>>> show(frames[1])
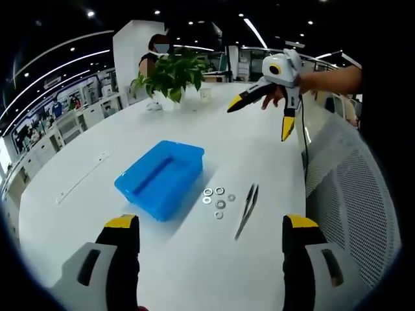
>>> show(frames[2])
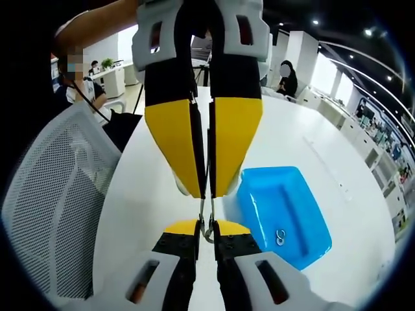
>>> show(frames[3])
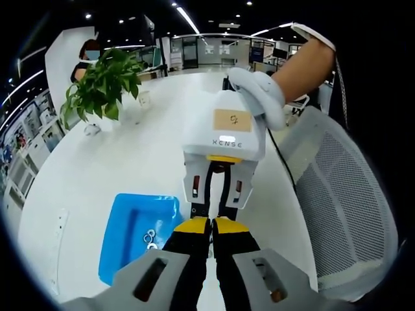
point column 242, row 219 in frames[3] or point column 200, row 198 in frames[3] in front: Point column 200, row 198 in frames[3]
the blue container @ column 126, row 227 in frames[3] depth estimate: 7.6 inches
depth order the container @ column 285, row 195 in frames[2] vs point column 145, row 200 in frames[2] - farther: The container @ column 285, row 195 in frames[2]
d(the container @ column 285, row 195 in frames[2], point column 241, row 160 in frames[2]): 9.0 inches
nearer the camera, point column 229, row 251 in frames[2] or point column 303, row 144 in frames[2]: Point column 229, row 251 in frames[2]
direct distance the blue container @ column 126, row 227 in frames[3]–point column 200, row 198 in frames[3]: 6.7 inches
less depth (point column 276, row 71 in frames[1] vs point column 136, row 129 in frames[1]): Point column 276, row 71 in frames[1]
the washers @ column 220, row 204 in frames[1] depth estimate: 9.3 inches
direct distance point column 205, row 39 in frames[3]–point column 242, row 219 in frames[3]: 249.0 inches
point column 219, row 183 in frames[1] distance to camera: 11.0 inches
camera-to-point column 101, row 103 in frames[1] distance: 72.5 inches
